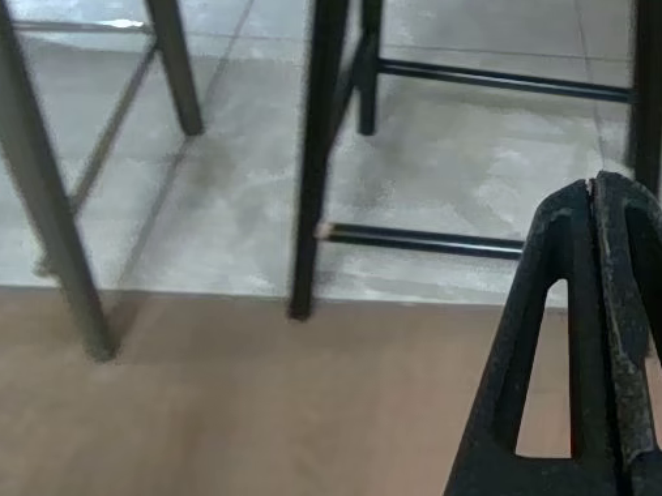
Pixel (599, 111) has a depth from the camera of 127.9 centimeters.
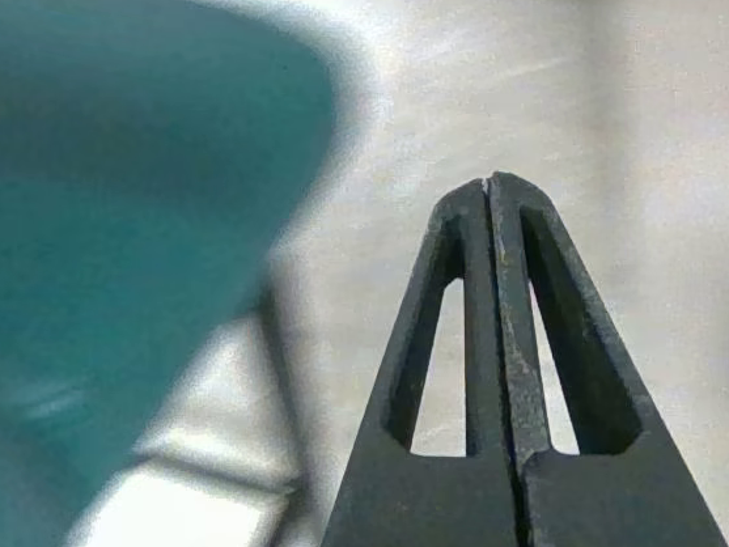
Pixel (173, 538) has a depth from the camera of 89.1 centimeters.
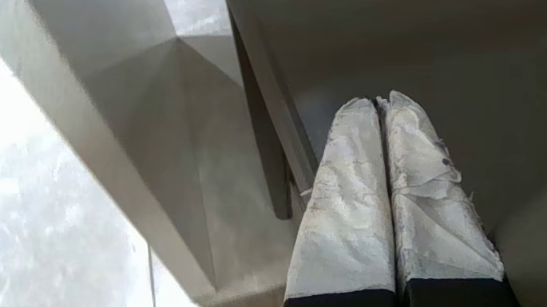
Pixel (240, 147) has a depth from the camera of 99.1 centimeters.
